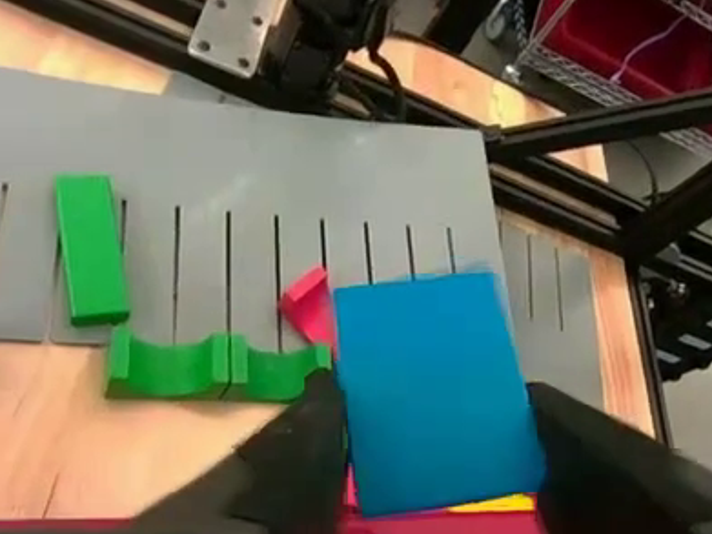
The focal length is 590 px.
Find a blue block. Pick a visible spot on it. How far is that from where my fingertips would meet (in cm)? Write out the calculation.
Where the fingertips would meet: at (436, 404), depth ≈ 11.0 cm
Blue block: at (443, 440), depth ≈ 9.3 cm
Ahead = object depth - fingertip depth = 9.3 - 11.0 = -1.7 cm
Right of the fingertips ≈ 0.0 cm
Down from the fingertips ≈ 0.3 cm
Total distance = √(ahead² + right² + down²) = √((-1.7)² + 0.0² + 0.3²) = 1.7 cm
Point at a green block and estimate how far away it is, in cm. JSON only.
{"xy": [91, 274], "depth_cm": 32.5}
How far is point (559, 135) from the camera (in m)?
0.475
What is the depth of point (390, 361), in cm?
9.9
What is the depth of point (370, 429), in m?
0.095
